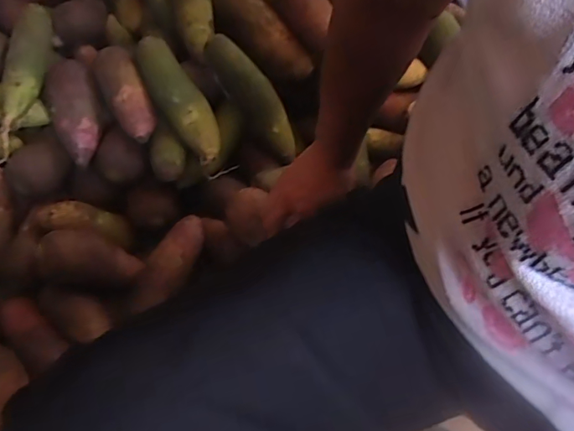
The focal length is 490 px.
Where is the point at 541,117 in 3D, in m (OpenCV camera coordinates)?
(0.094, -0.036, 0.188)

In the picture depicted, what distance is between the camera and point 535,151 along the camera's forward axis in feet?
0.64

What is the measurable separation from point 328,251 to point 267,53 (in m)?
0.46

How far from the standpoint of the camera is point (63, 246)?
2.101ft

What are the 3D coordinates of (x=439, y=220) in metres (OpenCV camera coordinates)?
(0.092, 0.003, 0.303)

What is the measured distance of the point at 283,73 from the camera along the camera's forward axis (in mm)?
759

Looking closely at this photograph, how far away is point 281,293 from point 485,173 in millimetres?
151

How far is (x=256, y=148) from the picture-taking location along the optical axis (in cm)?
74.4

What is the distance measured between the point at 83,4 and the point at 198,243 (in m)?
0.46

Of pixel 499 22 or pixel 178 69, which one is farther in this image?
pixel 178 69

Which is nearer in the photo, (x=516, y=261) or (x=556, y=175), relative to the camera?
(x=556, y=175)

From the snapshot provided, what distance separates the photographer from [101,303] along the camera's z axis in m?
0.65

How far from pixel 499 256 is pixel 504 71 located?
104 millimetres

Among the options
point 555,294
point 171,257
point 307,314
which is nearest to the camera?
point 555,294

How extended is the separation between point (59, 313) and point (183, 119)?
1.028 feet

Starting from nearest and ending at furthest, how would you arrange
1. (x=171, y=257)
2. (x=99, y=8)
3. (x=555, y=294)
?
(x=555, y=294) → (x=171, y=257) → (x=99, y=8)

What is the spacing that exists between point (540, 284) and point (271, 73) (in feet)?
1.95

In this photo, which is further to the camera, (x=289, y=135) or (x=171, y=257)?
(x=289, y=135)

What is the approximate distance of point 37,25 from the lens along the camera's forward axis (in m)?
0.72

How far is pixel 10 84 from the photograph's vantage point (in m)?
0.67

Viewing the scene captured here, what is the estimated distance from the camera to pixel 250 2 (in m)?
0.74

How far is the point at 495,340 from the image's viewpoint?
29.5 centimetres

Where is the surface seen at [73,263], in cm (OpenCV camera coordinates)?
(-28.9, 6.5, 64.5)
